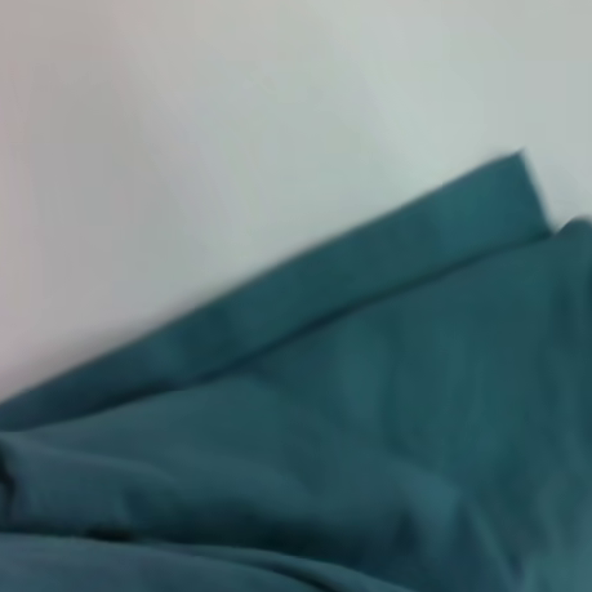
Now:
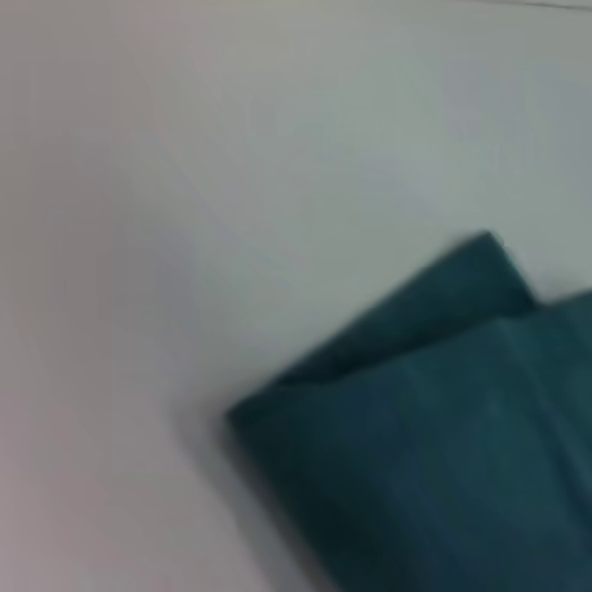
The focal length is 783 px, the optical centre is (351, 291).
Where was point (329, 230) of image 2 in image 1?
[366, 163]
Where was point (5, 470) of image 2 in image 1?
[157, 301]
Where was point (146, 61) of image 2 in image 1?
[241, 21]
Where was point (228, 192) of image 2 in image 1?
[296, 129]
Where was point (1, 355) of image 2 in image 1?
[152, 228]
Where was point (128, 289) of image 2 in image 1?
[228, 193]
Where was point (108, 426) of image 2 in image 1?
[217, 283]
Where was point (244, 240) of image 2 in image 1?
[305, 166]
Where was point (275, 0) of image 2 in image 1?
out of view
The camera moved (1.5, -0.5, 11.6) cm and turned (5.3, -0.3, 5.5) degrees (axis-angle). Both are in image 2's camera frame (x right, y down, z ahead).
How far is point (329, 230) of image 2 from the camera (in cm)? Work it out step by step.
Match in image 1: (366, 163)
Lens distortion: small
With the camera's turn undone = (366, 163) rotated by (-5.3, 0.3, -5.5) degrees = (361, 235)
Shift in x = 361 - 329 = 32 px
Pixels from centre = 361 - 351 = 10 px
Depth = (focal length * move right - pixels from centre * move ahead) / shift = (783 * 1.5 - 10 * 11.6) / 32 = (1174.5 - 116) / 32 = 1058.5 / 32 = 33.1 cm
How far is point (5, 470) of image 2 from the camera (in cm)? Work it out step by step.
Match in image 1: (157, 301)
Lens distortion: small
With the camera's turn undone = (157, 301) rotated by (-5.3, 0.3, -5.5) degrees = (165, 392)
Shift in x = 165 - 5 = 160 px
Pixels from centre = 165 - 351 = -186 px
Depth = (focal length * move right - pixels from centre * move ahead) / shift = (783 * 1.5 - (-186) * 11.6) / 160 = (1174.5 - (-2157.6)) / 160 = 3332.1 / 160 = 20.8 cm
